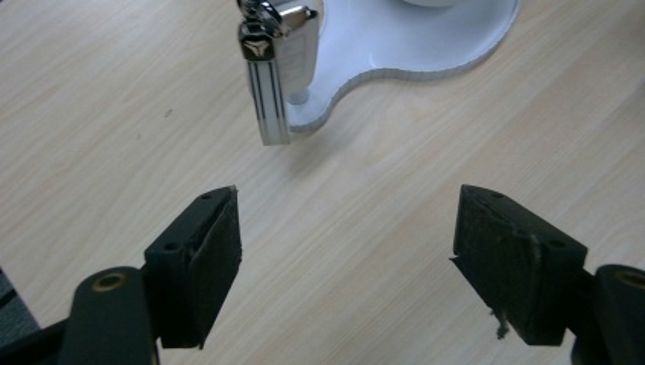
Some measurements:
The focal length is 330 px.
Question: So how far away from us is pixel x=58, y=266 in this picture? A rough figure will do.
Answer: 0.27 metres

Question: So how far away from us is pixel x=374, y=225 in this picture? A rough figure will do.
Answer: 0.26 metres

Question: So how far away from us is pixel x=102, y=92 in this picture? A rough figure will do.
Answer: 0.31 metres

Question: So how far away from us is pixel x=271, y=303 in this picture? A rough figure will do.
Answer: 0.26 metres

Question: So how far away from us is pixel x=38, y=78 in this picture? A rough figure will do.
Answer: 0.31 metres

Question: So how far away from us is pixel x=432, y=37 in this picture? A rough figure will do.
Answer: 0.28 metres

